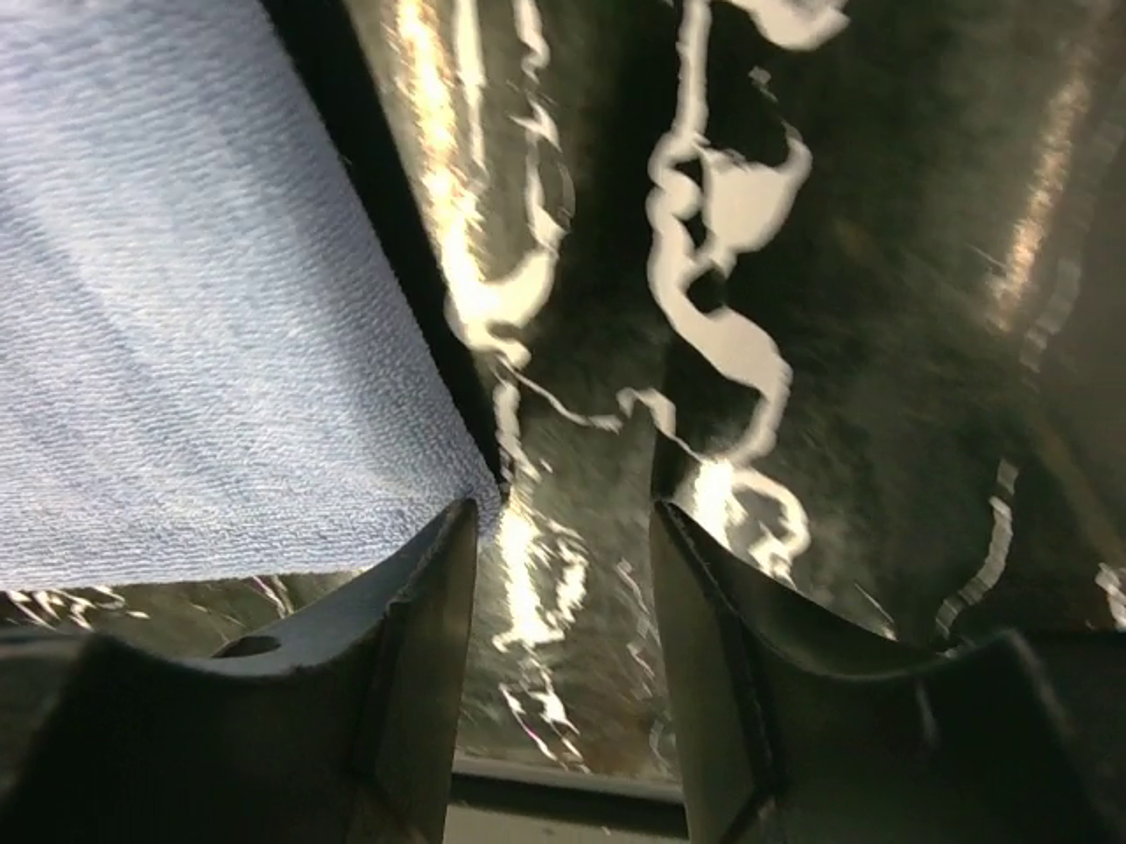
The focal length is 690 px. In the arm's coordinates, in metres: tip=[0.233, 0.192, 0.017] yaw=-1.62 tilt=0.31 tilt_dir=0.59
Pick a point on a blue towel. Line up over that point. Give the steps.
Blue towel: at (229, 408)
Spot straight below the gripper: (569, 491)
Offset right in the picture: about -0.066 m
Offset up in the picture: about 0.027 m
Picture right, in the arm's axes = (cos(yaw), sin(yaw)) = (cos(-1.62), sin(-1.62)) = (-0.049, -0.999)
Picture up, in the arm's axes = (-sin(yaw), cos(yaw)) = (0.999, -0.049)
Move = offset right * picture right + offset up * picture up = -0.066 * (-0.049, -0.999) + 0.027 * (0.999, -0.049) = (0.030, 0.065) m
Goal = tip + move = (0.233, 0.192) + (0.030, 0.065) = (0.263, 0.257) m
Distance to move = sqrt(0.030^2 + 0.065^2) = 0.072 m
Lined up before the move (within 0.02 m)? 0.072 >= 0.02, so no
